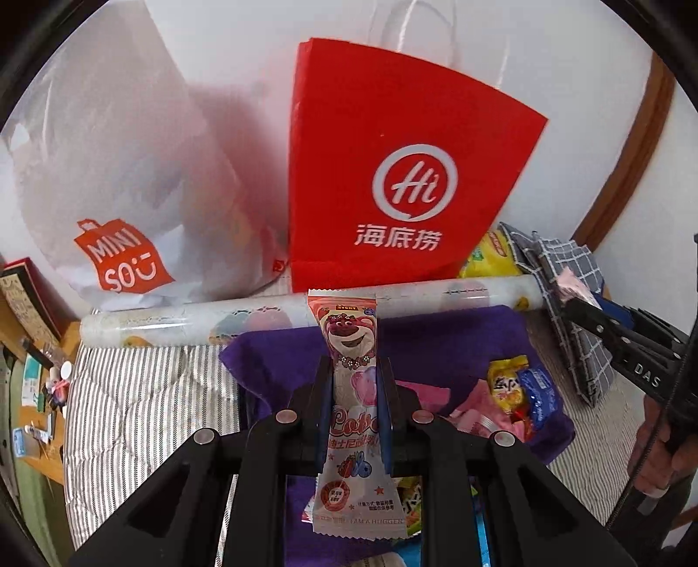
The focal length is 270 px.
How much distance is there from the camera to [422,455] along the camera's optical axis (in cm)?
6.4

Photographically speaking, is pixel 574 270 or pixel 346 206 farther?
pixel 574 270

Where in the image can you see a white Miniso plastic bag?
(114,183)

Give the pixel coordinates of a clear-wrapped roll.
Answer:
(218,319)

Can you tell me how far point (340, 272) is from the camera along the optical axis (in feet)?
1.004

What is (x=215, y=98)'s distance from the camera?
7.88 inches

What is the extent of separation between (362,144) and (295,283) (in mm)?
174

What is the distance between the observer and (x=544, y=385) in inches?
8.04

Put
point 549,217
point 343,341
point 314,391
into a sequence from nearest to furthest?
point 314,391 < point 343,341 < point 549,217

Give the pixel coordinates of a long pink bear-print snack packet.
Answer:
[354, 393]

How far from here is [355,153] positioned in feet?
0.653

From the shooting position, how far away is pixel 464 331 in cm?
30.9

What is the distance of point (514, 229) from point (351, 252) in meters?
0.343

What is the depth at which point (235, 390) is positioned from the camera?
0.232 metres

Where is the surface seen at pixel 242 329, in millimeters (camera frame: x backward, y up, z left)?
(-233, -30, 103)

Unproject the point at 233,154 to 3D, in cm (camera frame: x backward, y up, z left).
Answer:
(-25.8, 16.6, 14.1)

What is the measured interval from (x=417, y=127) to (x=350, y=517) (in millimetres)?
252

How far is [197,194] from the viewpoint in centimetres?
17.1

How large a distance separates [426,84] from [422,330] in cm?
24.5

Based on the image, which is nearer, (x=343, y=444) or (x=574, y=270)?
(x=343, y=444)
